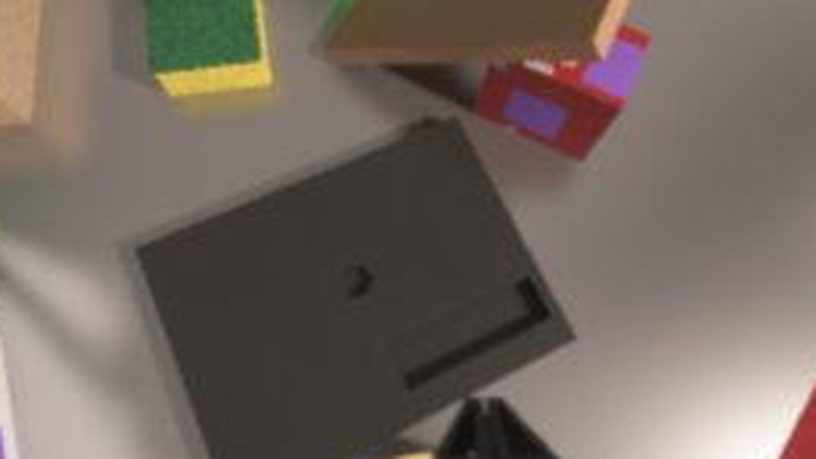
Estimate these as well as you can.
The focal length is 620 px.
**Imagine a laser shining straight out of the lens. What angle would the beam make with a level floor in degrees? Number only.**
74

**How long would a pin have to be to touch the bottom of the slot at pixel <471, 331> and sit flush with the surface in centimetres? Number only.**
1.0

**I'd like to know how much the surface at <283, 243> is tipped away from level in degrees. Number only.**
0

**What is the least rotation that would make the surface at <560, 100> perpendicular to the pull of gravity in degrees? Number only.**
89

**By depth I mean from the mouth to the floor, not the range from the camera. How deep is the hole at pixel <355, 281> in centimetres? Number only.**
0.7

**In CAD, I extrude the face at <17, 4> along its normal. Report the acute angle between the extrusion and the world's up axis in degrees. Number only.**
90

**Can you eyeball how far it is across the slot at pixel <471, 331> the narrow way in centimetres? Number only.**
2.3

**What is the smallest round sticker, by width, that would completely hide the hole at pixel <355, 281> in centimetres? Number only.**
1.6

